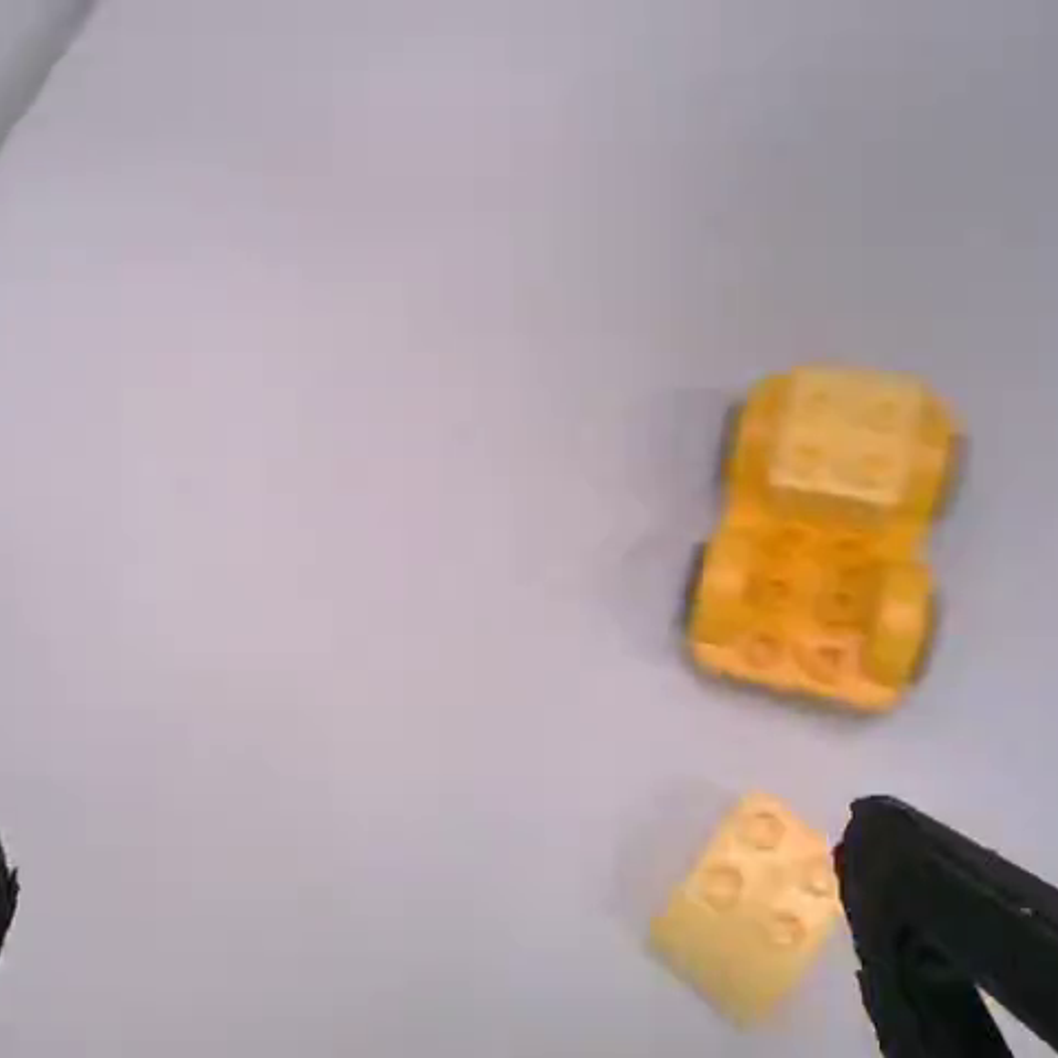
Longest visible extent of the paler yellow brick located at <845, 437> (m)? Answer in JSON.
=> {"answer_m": 0.093}
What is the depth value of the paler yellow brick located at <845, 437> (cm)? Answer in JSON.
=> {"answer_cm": 22.9}
